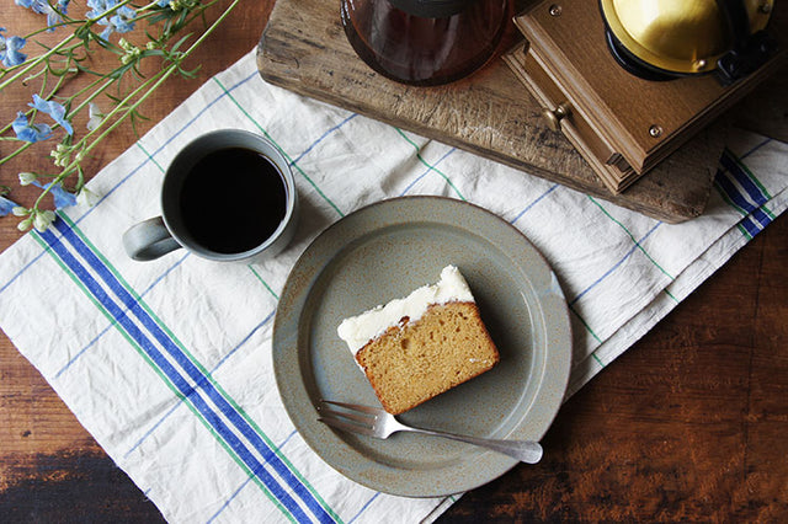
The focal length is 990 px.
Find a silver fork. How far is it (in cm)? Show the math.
Location: (392, 424)
Edge pixels: (320, 412), (539, 454)
Span in the image = √((539 − 320)² + (454 − 412)²) = 223 px
True span ≈ 14.7 cm
Distance = focal length × true span / span in the image = 990 × 14.7 / 223 = 65.3 cm
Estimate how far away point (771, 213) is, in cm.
67.6
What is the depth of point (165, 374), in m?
0.674
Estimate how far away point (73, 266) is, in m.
0.683
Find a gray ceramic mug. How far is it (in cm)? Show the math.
Location: (222, 202)
Edge pixels: (123, 245), (291, 171)
Span in the image = √((291 − 123)² + (245 − 171)²) = 184 px
True span ≈ 11.9 cm
Distance = focal length × true span / span in the image = 990 × 11.9 / 184 = 64.0 cm
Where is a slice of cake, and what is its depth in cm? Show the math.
Location: (421, 342)
Edge pixels: (361, 368), (480, 317)
Span in the image = √((480 − 361)² + (368 − 317)²) = 129 px
True span ≈ 8.5 cm
Distance = focal length × true span / span in the image = 990 × 8.5 / 129 = 65.2 cm
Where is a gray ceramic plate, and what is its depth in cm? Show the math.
Location: (392, 273)
Edge pixels: (323, 234), (515, 463)
Span in the image = √((515 − 323)² + (463 − 234)²) = 299 px
True span ≈ 20.0 cm
Distance = focal length × true span / span in the image = 990 × 20.0 / 299 = 66.2 cm
